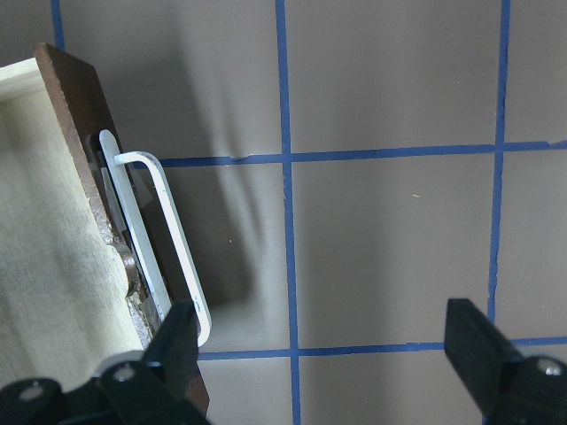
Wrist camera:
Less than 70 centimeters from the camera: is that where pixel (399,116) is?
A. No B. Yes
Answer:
B.
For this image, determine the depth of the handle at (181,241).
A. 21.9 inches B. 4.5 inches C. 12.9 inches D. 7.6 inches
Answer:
C.
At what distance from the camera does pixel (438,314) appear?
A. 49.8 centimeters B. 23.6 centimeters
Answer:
A.
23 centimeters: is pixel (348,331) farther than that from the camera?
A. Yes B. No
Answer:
A.
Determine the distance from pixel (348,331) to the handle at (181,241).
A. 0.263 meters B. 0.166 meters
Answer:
A.
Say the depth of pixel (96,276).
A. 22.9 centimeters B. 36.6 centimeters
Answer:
B.
